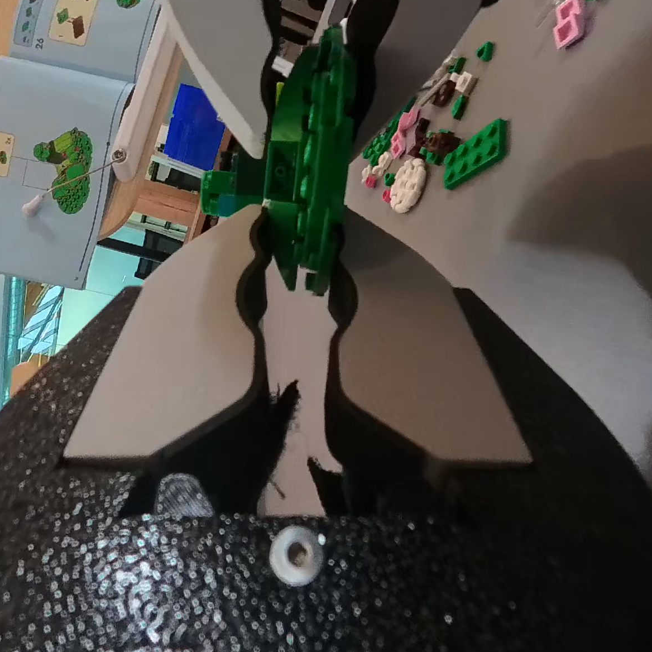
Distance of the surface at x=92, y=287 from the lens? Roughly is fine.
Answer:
The depth is 188 inches.
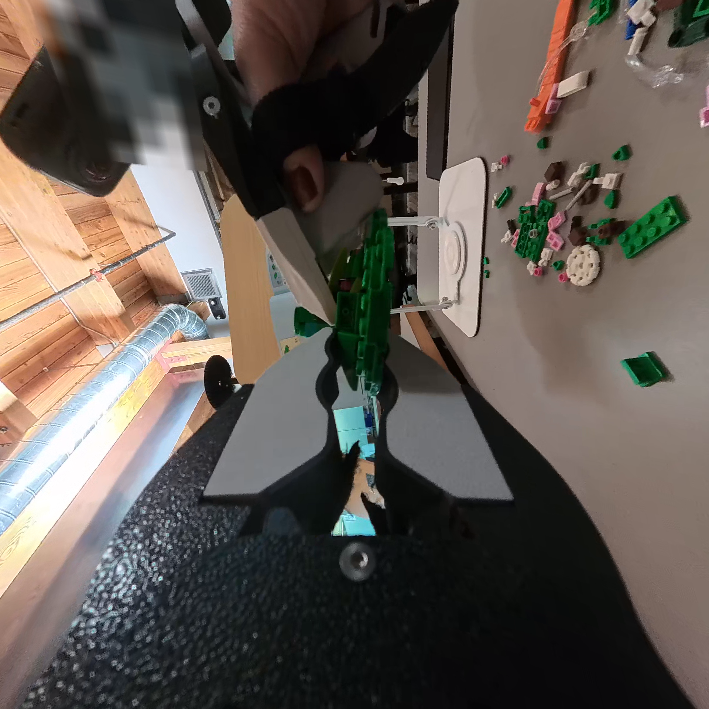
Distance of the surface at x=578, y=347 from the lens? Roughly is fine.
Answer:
The depth is 9 inches.
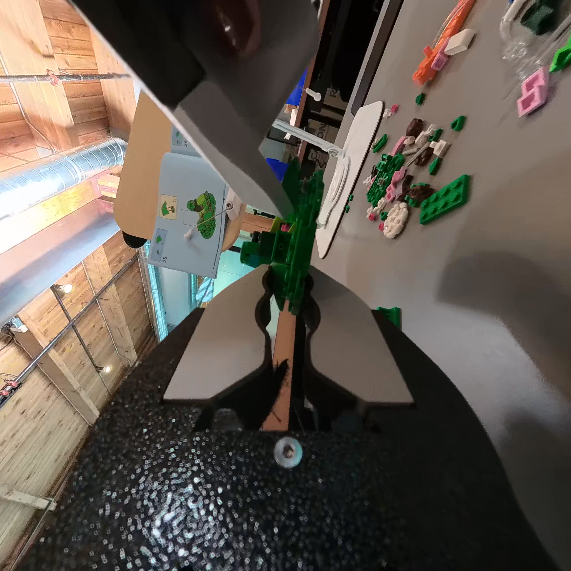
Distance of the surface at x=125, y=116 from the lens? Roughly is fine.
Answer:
The depth is 132 inches.
